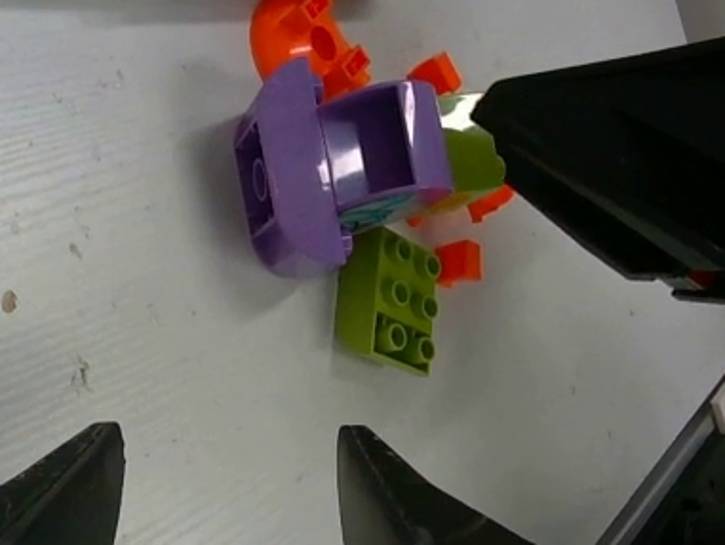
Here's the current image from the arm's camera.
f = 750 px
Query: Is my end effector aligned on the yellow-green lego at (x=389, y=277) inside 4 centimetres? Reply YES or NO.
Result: NO
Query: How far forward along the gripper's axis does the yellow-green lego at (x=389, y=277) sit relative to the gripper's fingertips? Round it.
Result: It's 11 centimetres.
